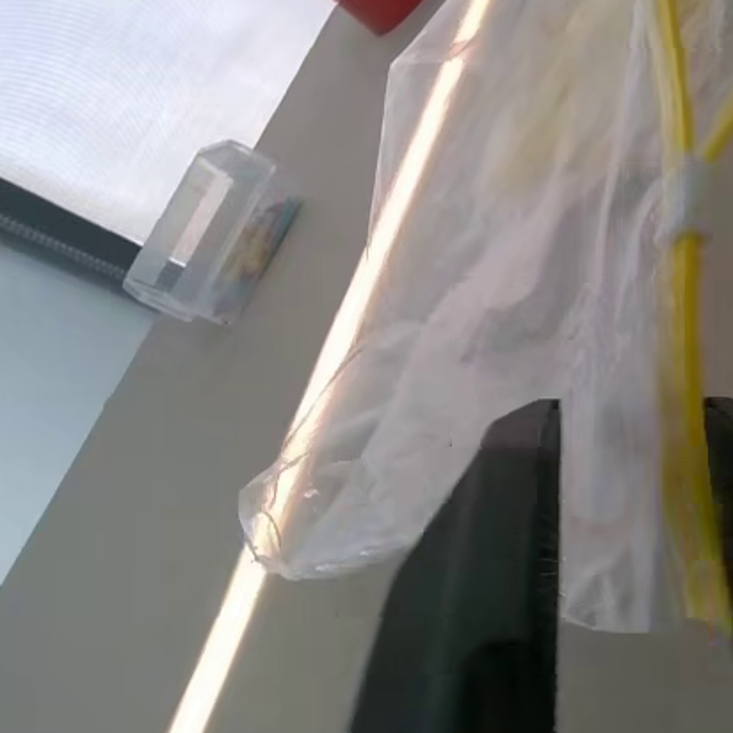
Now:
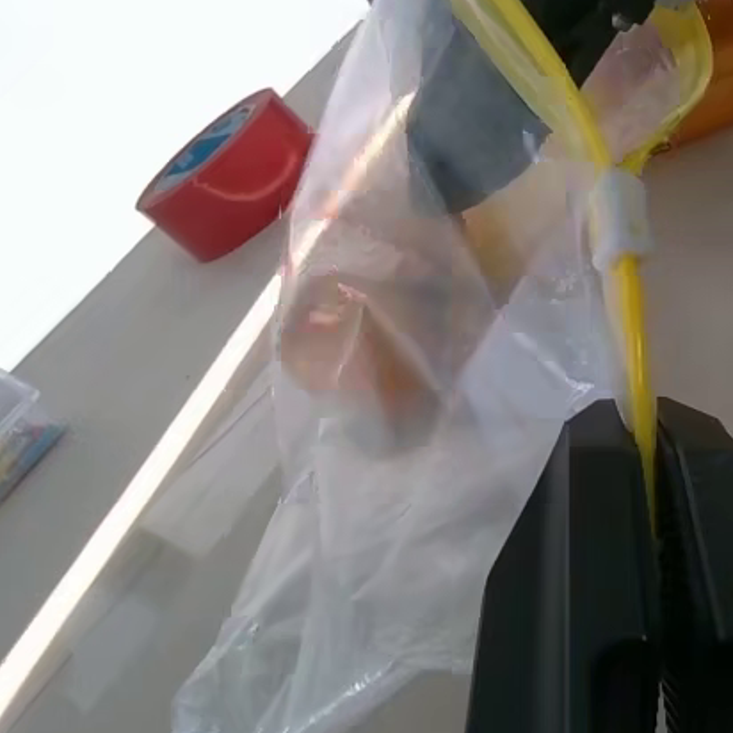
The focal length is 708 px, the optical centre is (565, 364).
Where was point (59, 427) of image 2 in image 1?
[296, 202]
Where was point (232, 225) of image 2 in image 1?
out of view
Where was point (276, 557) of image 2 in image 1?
[559, 190]
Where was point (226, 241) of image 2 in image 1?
[398, 9]
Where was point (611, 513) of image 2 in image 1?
on the gripper
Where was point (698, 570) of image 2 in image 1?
on the gripper
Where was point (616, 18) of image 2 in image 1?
out of view
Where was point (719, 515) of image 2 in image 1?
on the gripper
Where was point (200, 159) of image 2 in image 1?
out of view
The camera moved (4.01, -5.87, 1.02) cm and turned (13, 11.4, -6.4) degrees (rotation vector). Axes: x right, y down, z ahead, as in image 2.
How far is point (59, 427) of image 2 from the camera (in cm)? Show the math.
Match in image 1: (296, 202)
Lens distortion: too large to triangulate
Depth ≈ 37.3 cm
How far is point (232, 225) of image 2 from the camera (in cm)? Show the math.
Match in image 1: out of view, so can't triangulate
Depth ≈ 41.8 cm
